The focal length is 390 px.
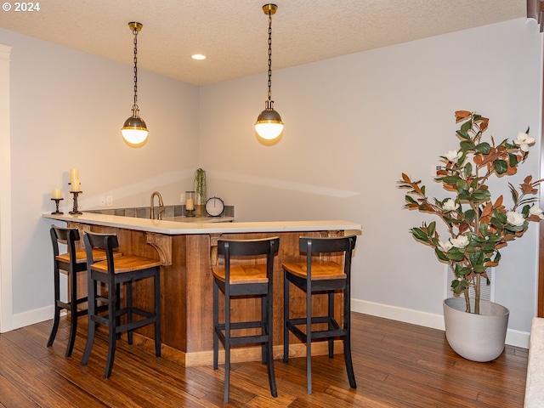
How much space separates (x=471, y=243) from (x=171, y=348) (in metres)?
2.42

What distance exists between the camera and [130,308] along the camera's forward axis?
10.4 ft

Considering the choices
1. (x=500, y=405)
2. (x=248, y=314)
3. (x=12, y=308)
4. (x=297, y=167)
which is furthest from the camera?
(x=297, y=167)

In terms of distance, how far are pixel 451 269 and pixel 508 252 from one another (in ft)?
1.58

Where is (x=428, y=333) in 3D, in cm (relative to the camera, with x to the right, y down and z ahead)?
(145, 120, 355)

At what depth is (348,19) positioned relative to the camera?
3.21m

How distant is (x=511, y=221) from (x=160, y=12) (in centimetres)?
309

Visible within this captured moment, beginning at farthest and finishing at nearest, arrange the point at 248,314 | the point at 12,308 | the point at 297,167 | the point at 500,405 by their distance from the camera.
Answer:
the point at 297,167 > the point at 12,308 > the point at 248,314 > the point at 500,405

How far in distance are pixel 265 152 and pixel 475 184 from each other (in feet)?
8.40

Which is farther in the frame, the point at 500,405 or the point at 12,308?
the point at 12,308

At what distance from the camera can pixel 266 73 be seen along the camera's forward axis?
4762 mm

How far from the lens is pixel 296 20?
325 cm

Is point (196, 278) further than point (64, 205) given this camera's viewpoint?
No

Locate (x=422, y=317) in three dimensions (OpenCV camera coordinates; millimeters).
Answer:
(1470, 1106, 3752)

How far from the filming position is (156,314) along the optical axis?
9.83 ft

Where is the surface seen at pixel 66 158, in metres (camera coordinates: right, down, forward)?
(-2.10, -0.47, 3.94)

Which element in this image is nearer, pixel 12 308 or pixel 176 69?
pixel 12 308

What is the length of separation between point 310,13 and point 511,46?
1732 millimetres

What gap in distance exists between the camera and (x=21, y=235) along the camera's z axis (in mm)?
3623

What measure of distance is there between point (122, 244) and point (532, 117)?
12.0ft

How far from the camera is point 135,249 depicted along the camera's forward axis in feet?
10.8

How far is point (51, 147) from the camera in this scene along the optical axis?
3807mm

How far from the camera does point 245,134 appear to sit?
502 cm
